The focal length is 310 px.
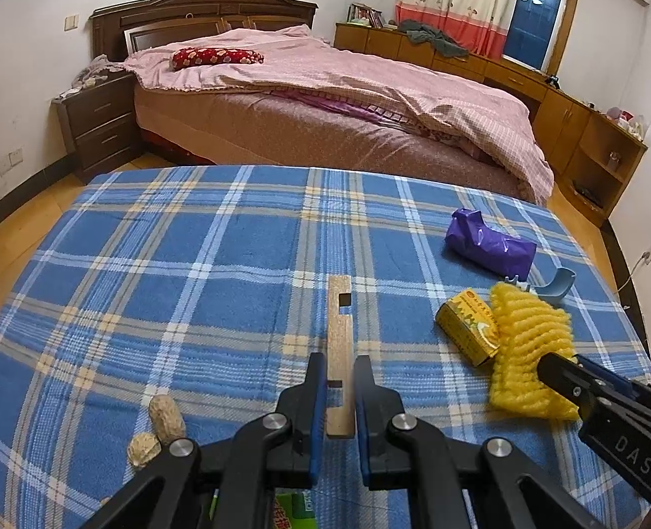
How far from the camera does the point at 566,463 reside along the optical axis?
0.339ft

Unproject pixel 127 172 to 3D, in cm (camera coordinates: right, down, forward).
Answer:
(-21.6, -10.3, 27.2)

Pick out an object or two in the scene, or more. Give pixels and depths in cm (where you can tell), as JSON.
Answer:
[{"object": "bed", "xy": [338, 105], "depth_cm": 80.5}, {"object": "carton", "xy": [467, 329], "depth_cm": 15.1}, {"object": "net", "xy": [529, 339]}, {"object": "blue plaid table", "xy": [173, 264], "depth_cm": 18.5}, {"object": "brown cardboard strip", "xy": [339, 334], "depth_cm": 12.5}]

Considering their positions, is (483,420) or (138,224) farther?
(138,224)

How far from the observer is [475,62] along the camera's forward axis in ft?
7.172

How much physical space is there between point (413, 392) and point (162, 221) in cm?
21.3

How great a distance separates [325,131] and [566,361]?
830 millimetres

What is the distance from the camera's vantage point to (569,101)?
1738 mm

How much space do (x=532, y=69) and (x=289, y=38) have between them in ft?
7.958

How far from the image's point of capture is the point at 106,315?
15.0cm

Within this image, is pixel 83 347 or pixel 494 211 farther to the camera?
pixel 494 211

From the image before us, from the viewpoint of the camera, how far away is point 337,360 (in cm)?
11.5

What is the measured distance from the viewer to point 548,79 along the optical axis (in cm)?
198.8

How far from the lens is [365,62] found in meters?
1.478

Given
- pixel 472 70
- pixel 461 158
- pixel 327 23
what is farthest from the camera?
pixel 327 23

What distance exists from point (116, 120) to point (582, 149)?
3201mm

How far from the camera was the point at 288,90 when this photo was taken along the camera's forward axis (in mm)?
870

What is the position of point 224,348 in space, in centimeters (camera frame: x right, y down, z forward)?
(-5.2, 4.2, 14.7)
